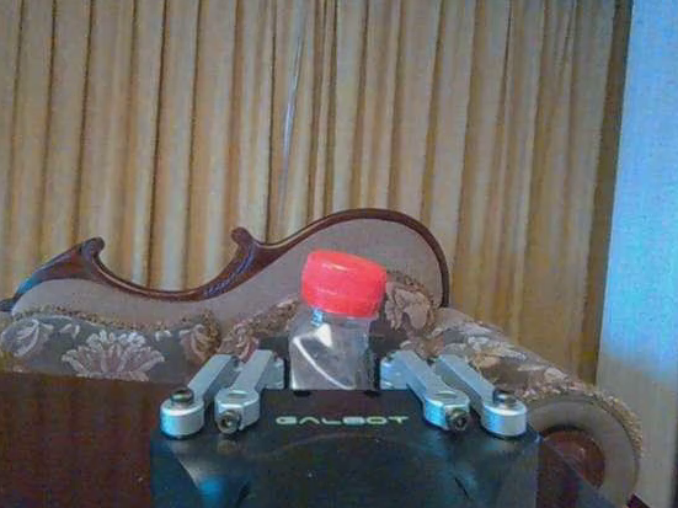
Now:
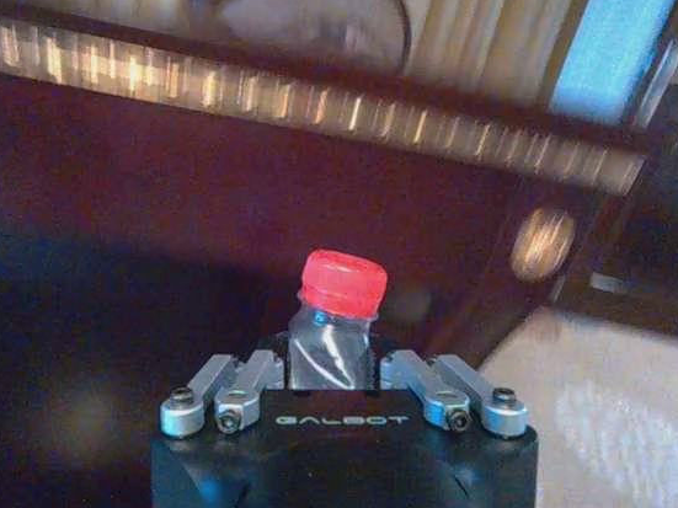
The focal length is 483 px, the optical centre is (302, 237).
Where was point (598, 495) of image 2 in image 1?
out of view
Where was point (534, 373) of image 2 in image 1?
out of view
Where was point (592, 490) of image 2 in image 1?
out of view
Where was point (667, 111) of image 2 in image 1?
out of view
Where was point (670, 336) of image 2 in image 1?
out of view
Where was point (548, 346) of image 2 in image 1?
out of view
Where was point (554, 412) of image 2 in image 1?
out of view
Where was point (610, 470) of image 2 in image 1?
out of view
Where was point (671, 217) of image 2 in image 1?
out of view
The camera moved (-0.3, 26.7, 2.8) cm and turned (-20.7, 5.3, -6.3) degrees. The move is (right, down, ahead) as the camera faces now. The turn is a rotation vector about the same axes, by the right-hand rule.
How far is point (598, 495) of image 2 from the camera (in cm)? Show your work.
Same point in image 1: out of view, so can't triangulate
Estimated depth ≈ 104.4 cm
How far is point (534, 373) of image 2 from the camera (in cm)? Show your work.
Same point in image 1: out of view, so can't triangulate
Estimated depth ≈ 142.1 cm
